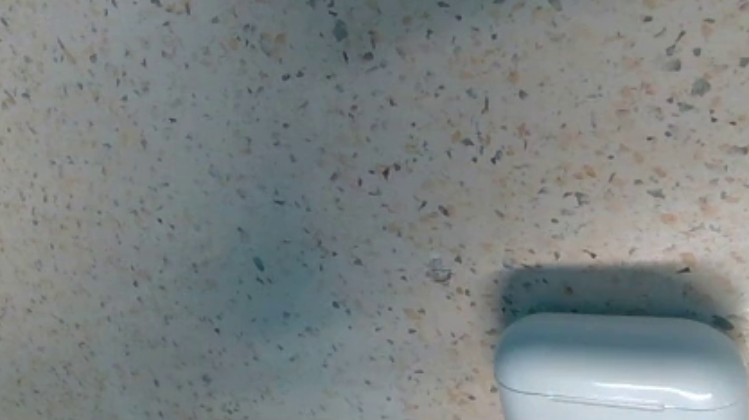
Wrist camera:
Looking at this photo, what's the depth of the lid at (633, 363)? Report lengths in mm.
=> It's roughly 161 millimetres from the lens.
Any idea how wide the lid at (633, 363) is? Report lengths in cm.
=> Roughly 2.1 centimetres.
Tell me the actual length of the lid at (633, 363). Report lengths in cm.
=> 5.6 centimetres, roughly.
